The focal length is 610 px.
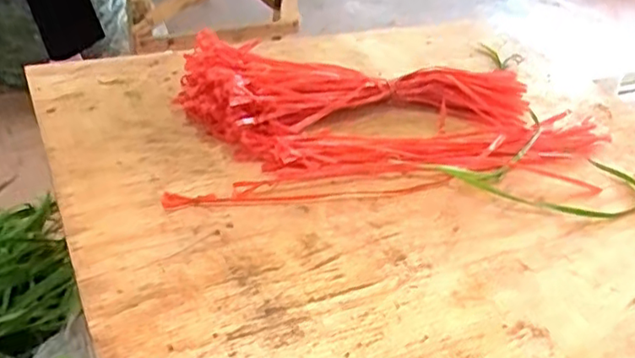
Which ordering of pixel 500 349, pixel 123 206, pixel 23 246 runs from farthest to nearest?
pixel 23 246 > pixel 123 206 > pixel 500 349

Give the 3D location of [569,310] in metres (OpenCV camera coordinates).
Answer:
(0.172, 0.090, 0.419)

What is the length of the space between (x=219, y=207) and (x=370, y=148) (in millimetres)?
152

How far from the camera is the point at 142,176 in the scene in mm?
488

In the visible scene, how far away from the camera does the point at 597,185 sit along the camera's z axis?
1.771 ft

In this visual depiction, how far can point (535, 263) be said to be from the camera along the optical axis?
453 millimetres

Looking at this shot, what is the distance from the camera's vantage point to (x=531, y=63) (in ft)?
2.445

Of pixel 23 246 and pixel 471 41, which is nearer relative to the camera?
pixel 23 246

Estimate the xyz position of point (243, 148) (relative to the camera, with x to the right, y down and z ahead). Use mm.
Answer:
(-64, -27, 528)

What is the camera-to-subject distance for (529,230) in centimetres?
48.6

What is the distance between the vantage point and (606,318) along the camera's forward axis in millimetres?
415

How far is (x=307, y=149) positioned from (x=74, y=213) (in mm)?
191

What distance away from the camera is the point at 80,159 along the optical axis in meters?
0.490

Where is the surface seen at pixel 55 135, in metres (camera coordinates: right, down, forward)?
(-0.216, -0.036, 0.506)

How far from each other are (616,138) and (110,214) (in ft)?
1.596

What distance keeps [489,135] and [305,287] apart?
265mm

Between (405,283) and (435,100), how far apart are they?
25.0 cm

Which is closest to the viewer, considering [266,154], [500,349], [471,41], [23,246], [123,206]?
[500,349]

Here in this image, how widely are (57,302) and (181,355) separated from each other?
211 millimetres

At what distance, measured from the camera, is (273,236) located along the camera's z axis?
44.9 centimetres

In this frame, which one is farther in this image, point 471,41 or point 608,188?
point 471,41

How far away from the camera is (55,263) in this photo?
56.4 cm

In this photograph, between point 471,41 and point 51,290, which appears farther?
point 471,41
